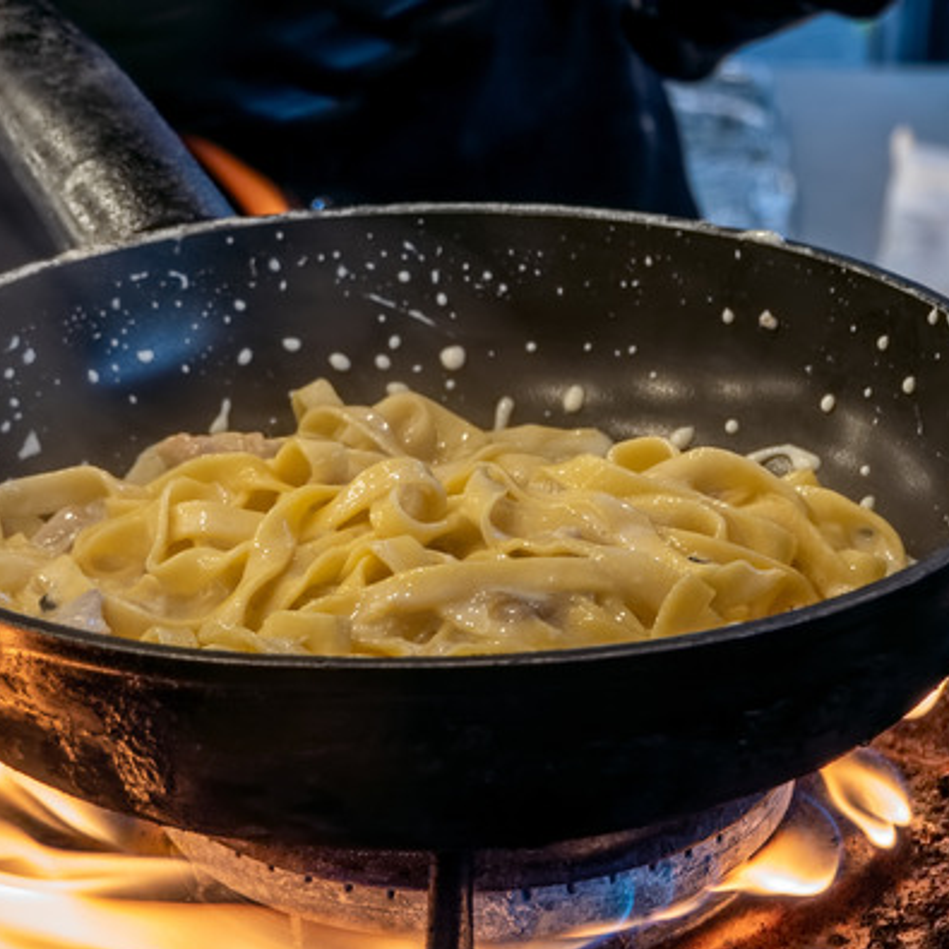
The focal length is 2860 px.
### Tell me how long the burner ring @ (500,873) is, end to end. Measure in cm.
I make the burner ring @ (500,873) about 12.9 cm.

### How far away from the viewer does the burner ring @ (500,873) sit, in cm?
I'd say 62.5 cm.

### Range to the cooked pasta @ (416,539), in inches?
Approximately 27.1 in.

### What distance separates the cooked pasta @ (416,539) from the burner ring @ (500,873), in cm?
Close to 9.8 cm.

